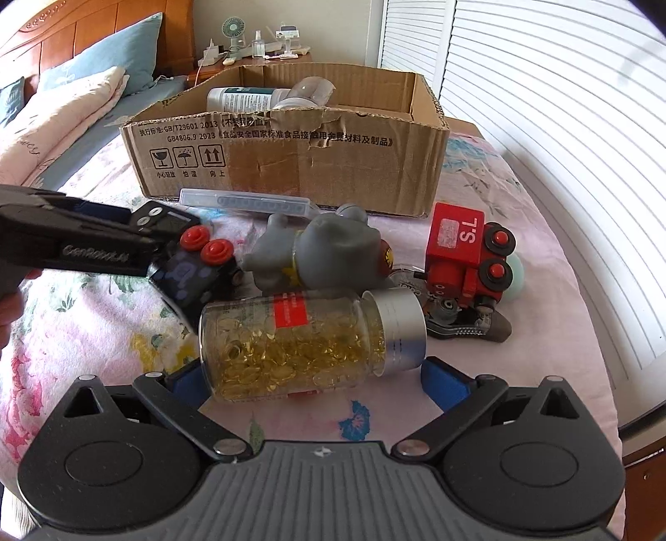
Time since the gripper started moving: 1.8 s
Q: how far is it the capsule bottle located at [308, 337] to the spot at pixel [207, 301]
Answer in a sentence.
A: In the real scene, the capsule bottle located at [308, 337] and the spot at pixel [207, 301] are separated by 6.4 cm, point to point.
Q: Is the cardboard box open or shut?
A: Open
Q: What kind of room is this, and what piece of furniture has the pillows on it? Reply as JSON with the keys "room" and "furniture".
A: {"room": "bedroom", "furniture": "bed"}
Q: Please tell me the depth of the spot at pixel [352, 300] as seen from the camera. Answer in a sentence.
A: Along the camera's viewing axis, the spot at pixel [352, 300] is 13.2 cm out.
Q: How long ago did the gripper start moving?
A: The gripper started moving 1.8 s ago.
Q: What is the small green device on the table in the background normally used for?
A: Blowing air to cool people
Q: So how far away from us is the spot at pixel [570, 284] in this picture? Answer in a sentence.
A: The estimated depth of the spot at pixel [570, 284] from the camera is 18.8 cm.
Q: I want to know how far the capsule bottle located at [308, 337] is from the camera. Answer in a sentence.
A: The distance from the camera to the capsule bottle located at [308, 337] is 11.9 cm.
